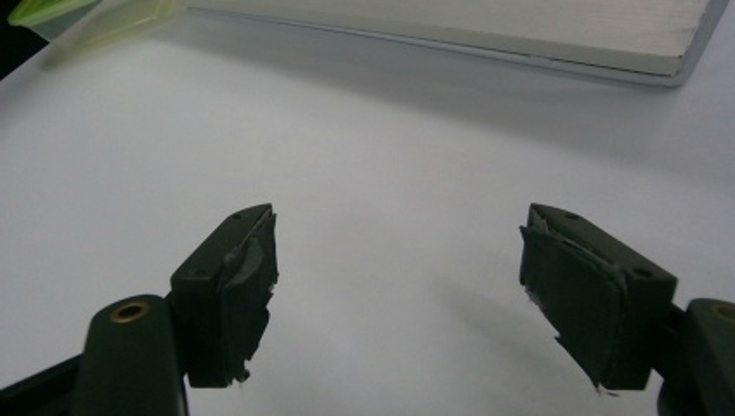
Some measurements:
Check the photo: how much farther is the point at (66, 274) than the point at (567, 240), in mm? Roughly is fine. Tell me briefly. By about 139 mm.
Check the photo: how much farther is the point at (612, 71) than the point at (598, 316), in mm? Roughly is fine. Tell me briefly. By about 102 mm.
Check the photo: how much farther is the point at (233, 188) than the point at (406, 394), in mm? Roughly is fine. Tell me briefly. By about 81 mm.
Give me the range from the camera to the point at (68, 295). [mm] Roughly is fine. Answer in a sentence. It's 210 mm away.
Based on this photo, what's the distance between the point at (233, 188) and the point at (68, 295), in mm? Roughly is fine. Answer in a sentence. I'd say 110 mm.
What's the length of the vector from the point at (567, 240) to the point at (612, 71), in mm? Roughly is fine. Tell me briefly. Roughly 136 mm in a straight line.
What is the distance between the point at (66, 274) and the point at (598, 316), measured point to point, in mm? Roughly is fine. Tell me briefly. 266 mm
